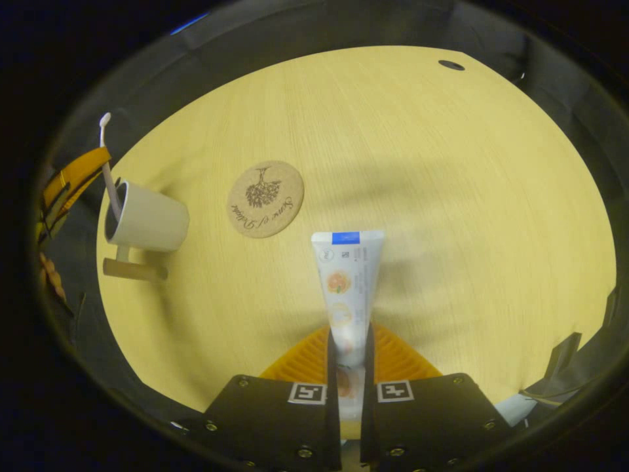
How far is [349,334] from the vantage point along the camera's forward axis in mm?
114

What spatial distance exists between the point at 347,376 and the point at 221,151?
0.351 m

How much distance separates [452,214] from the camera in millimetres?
182

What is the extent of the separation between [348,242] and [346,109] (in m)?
0.250

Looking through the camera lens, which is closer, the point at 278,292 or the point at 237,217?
the point at 278,292

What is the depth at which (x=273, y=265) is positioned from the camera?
0.712 ft

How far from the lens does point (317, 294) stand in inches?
7.80

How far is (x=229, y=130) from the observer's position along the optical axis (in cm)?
30.3

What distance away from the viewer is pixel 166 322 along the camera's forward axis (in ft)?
0.804

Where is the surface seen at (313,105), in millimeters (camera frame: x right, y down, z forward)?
(-9, -219, 267)

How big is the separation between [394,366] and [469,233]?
16.6 centimetres

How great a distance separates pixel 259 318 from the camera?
0.207 m

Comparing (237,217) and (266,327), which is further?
(237,217)

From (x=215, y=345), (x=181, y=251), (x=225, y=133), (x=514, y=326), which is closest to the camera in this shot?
(x=514, y=326)

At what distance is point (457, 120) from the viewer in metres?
0.203

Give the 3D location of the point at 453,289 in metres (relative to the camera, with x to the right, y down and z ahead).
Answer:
(0.128, 0.054, 0.165)

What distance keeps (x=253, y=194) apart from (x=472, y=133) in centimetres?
29.0

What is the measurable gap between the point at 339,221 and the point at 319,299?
0.285 ft

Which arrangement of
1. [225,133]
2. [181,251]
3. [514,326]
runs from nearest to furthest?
[514,326] → [181,251] → [225,133]

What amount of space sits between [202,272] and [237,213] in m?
0.094

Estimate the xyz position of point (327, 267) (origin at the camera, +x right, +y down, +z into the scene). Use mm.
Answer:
(6, 18, 107)

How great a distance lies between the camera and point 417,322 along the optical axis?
16.7 centimetres

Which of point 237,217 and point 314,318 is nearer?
point 314,318
